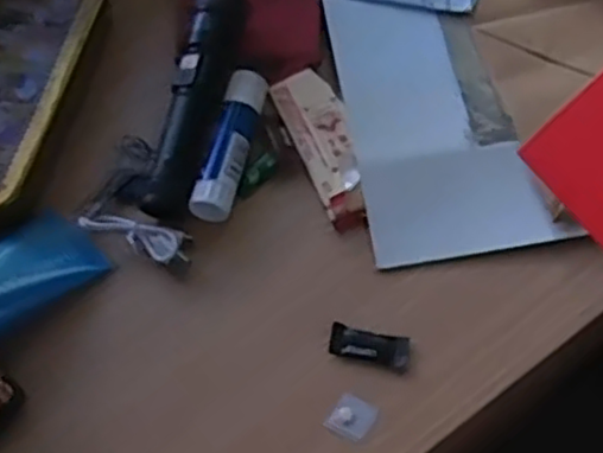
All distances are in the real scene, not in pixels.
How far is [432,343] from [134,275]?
17.5 centimetres

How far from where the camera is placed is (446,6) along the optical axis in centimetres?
54.9

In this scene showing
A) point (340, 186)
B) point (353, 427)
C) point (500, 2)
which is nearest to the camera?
point (353, 427)

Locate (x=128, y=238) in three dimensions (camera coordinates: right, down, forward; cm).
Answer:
(-10.1, 0.7, 48.0)

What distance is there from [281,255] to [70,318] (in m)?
0.126

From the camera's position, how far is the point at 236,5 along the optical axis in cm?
51.6

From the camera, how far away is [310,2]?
55.4 cm

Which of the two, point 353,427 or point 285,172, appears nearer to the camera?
point 353,427

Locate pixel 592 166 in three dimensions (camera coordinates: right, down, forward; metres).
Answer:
(0.107, -0.022, 0.301)

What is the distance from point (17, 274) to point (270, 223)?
14.8 cm

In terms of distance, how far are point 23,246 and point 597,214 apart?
322 mm

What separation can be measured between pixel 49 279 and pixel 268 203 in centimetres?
13.5

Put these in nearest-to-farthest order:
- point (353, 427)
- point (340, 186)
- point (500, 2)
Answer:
point (353, 427) < point (340, 186) < point (500, 2)

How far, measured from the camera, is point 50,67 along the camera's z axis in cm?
51.8

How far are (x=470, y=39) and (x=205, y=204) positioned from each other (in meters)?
0.209

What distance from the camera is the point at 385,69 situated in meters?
0.527

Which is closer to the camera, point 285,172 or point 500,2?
point 285,172

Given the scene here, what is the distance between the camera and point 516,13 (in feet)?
1.817

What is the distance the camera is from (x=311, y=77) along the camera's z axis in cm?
52.9

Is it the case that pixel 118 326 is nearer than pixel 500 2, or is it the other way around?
pixel 118 326

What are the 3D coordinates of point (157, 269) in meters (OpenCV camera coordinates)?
(-0.084, 0.025, 0.477)

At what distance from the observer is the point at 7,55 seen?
0.526 meters

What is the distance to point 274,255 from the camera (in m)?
0.481
